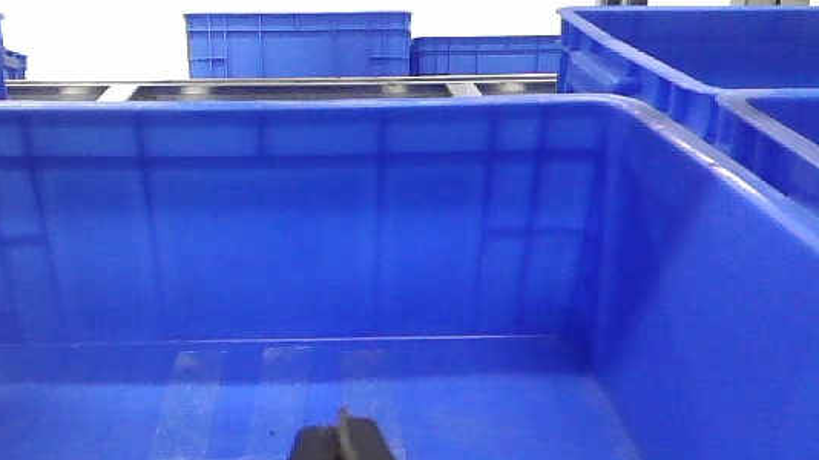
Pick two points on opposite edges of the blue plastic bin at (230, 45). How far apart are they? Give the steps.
True size ≈ 36.7 cm
Edges: (189, 46), (410, 44)
Apparent size = √((410 − 189)² + (46 − 44)²) = 221 px
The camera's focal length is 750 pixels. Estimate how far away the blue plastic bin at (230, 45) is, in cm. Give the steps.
Depth = focal length × true size / apparent size = 750 × 36.7 / 221 = 124.5 cm
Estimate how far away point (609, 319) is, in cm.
42.4
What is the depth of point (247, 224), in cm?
44.2
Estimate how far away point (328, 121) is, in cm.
41.5
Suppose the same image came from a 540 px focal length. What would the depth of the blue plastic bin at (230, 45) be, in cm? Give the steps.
Depth = focal length × true size / apparent size = 540 × 36.7 / 221 = 89.7 cm
